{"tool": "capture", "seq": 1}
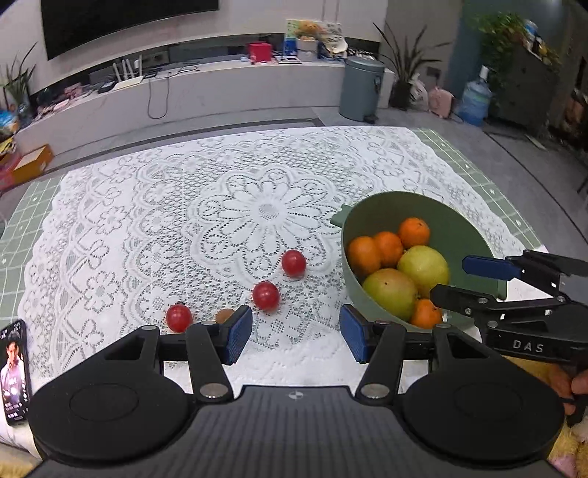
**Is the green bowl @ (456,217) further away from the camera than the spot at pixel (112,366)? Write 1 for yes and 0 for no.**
1

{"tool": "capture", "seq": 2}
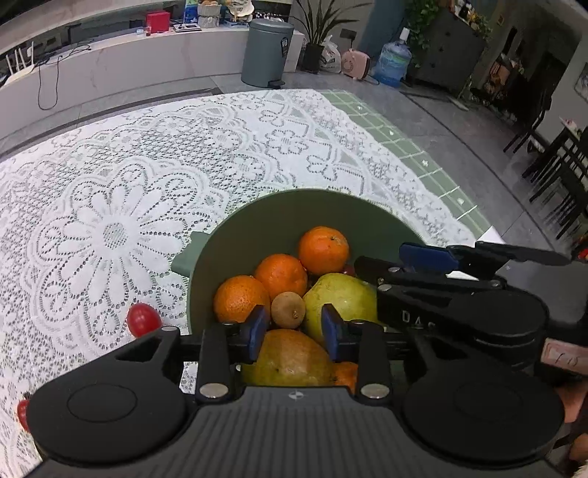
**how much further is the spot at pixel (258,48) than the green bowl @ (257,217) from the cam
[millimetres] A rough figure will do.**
1019 millimeters.

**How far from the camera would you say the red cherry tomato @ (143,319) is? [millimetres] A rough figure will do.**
187 millimeters.

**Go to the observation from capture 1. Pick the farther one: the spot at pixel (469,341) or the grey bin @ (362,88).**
The grey bin @ (362,88).

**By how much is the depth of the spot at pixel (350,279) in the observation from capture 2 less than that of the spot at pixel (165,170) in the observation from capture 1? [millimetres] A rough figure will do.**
272 millimeters.

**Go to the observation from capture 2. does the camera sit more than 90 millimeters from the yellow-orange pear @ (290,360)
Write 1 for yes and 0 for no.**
1

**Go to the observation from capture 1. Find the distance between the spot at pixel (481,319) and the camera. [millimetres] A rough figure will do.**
149 millimeters.

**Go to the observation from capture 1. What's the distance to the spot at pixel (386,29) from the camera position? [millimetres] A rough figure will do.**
1517 millimeters.

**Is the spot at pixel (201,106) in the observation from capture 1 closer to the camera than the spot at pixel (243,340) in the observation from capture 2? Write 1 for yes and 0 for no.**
0

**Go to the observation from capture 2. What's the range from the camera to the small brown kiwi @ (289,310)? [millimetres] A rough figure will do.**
197 millimeters.

